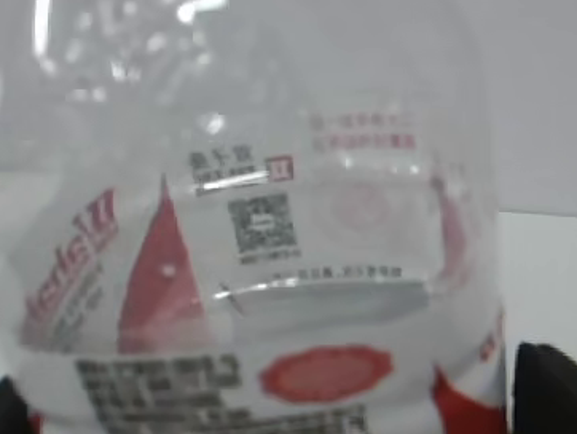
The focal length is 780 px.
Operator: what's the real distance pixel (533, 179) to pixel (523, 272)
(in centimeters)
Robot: 6.0 cm
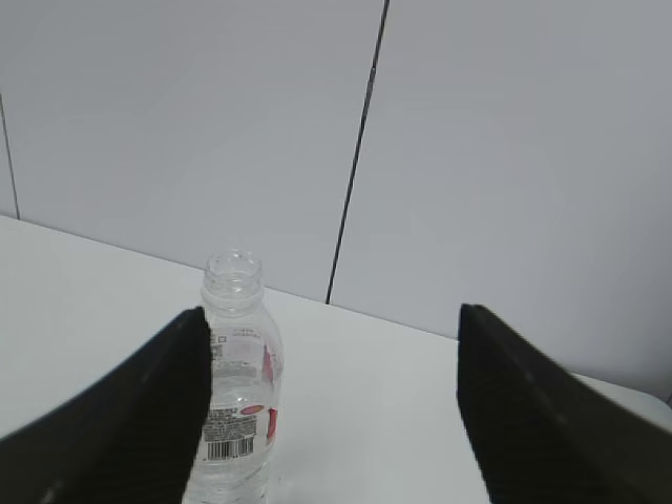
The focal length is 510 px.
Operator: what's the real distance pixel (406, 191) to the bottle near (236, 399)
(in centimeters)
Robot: 28.0 cm
